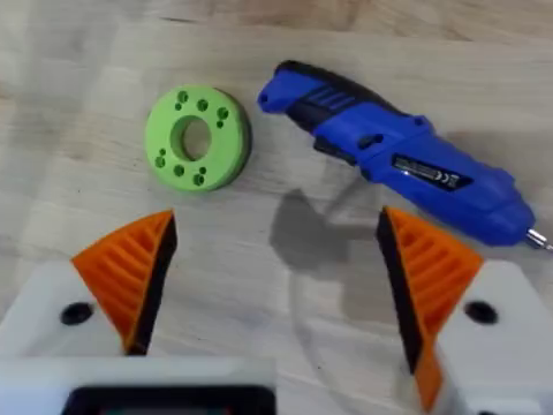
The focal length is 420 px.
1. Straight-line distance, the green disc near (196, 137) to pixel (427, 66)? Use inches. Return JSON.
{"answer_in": 7.6}
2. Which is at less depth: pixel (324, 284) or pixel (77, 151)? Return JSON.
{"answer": "pixel (324, 284)"}
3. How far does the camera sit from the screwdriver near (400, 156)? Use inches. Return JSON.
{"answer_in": 10.9}
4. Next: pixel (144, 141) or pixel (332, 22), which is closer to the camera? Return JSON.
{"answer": "pixel (332, 22)"}
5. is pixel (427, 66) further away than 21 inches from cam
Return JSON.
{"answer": false}
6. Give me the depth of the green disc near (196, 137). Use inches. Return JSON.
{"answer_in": 14.3}
